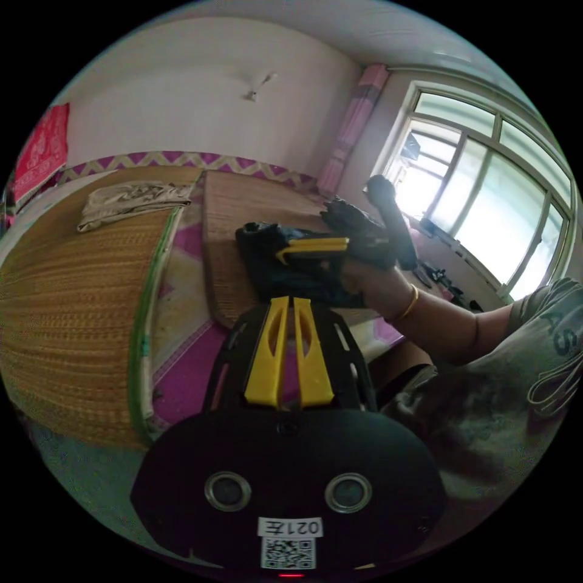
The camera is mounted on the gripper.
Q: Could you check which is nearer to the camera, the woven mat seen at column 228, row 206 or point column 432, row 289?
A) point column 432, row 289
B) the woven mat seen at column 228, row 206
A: B)
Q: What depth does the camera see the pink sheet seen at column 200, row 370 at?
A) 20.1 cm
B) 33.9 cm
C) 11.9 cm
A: A)
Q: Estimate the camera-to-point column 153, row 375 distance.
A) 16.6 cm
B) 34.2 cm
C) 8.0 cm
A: A)
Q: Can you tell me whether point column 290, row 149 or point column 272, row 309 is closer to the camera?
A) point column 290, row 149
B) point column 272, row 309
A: B)
